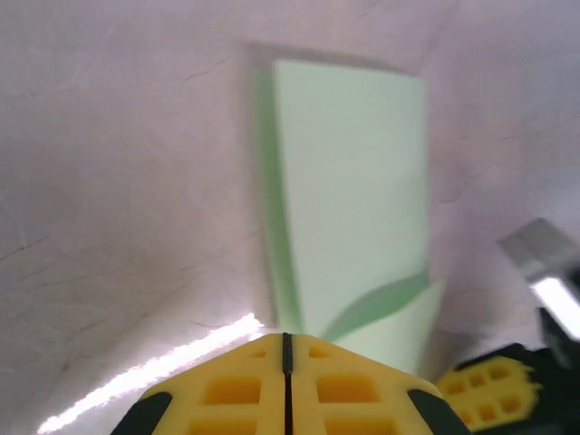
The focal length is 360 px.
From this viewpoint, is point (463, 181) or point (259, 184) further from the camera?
point (463, 181)

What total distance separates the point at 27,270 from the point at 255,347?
59mm

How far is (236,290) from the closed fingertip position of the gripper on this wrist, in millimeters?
35

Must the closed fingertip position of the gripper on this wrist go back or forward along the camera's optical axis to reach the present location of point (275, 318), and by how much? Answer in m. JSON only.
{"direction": "forward", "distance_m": 0.039}

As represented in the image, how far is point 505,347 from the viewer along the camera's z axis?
19.1cm

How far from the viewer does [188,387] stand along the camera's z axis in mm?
64

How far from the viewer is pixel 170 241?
10.6cm

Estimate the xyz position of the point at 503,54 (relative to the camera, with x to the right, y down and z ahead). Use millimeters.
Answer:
(139, -104, 223)

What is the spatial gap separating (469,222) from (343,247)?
0.108 metres

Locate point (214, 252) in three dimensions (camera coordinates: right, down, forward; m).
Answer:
(-0.023, 0.011, 0.115)

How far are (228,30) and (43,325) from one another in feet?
0.327

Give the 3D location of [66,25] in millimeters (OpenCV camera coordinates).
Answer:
(-54, -48, 87)

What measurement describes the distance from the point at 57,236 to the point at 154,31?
62 mm

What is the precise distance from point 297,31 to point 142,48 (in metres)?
0.057

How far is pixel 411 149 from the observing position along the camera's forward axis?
17.4 cm

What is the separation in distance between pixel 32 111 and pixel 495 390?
0.708ft

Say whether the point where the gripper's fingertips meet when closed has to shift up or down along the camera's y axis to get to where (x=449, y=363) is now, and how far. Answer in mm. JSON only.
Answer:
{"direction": "down", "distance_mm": 52}

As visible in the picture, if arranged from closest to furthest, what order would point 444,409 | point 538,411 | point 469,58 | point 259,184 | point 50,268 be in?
point 444,409 < point 50,268 < point 259,184 < point 538,411 < point 469,58

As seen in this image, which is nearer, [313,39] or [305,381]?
[305,381]

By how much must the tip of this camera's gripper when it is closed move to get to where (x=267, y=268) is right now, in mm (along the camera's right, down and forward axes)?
(-7, -17, 36)

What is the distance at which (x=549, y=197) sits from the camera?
0.954 feet

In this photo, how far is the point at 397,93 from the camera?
164 mm

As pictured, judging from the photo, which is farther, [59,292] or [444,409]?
[59,292]

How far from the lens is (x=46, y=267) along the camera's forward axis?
0.289 feet

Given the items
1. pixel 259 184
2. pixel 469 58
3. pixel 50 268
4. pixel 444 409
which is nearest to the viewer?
pixel 444 409

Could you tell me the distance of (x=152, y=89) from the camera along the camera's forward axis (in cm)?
10.0

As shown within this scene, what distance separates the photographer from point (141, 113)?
0.324 feet
